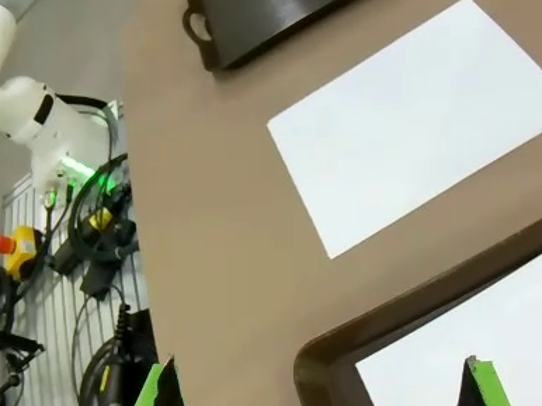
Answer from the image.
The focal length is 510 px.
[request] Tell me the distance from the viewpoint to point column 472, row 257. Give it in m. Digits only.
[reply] 0.404
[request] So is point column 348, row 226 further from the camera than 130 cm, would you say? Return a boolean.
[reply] False
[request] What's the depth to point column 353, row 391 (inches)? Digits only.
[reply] 16.7
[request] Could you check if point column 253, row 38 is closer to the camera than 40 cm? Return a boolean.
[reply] False
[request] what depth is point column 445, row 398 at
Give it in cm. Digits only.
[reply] 38.3
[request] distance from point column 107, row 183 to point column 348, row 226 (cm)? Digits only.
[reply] 60.3
